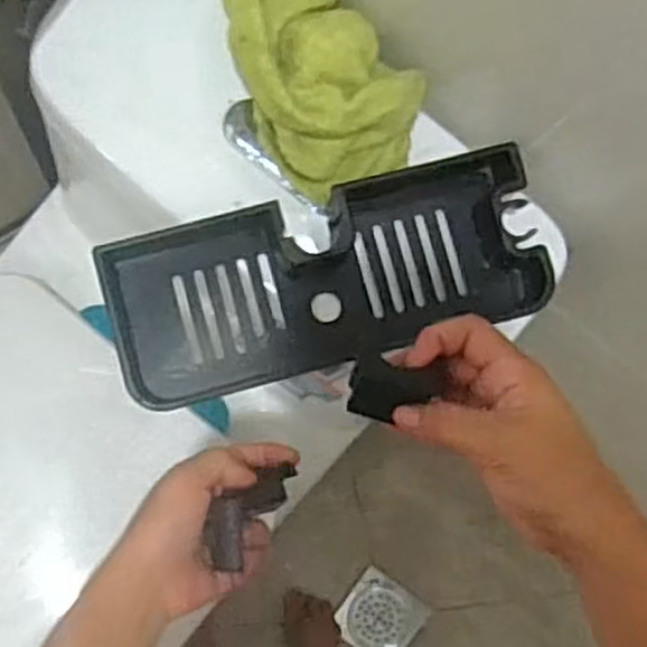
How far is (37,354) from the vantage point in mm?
790

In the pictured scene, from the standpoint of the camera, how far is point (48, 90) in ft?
1.94

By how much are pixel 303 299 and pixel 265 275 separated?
0.03 meters

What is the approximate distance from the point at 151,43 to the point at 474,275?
0.28 meters

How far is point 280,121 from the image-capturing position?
550 mm

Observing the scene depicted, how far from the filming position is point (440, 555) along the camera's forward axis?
4.236 ft

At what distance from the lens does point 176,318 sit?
58.9 centimetres

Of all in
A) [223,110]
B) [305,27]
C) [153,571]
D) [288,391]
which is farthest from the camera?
[288,391]

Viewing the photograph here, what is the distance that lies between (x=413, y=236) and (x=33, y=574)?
1.487ft

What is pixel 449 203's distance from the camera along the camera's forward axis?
62.8 centimetres

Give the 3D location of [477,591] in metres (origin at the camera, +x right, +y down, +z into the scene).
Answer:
(0.213, 0.383, 1.280)

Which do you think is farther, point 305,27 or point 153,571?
point 305,27

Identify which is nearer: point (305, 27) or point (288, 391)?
point (305, 27)

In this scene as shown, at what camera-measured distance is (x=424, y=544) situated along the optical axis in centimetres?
129.4

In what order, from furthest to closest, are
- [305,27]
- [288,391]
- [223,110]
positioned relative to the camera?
[288,391], [223,110], [305,27]

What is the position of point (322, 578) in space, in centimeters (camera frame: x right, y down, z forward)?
(-0.6, 37.4, 128.9)

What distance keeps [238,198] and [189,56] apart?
105 millimetres

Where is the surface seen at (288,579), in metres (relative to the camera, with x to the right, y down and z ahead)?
(-0.056, 0.375, 1.279)

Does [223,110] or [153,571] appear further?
[223,110]

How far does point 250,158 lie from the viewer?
24.29 inches

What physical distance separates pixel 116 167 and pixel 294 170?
12.5cm

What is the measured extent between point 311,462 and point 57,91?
0.45m

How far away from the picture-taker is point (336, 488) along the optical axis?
129.8cm
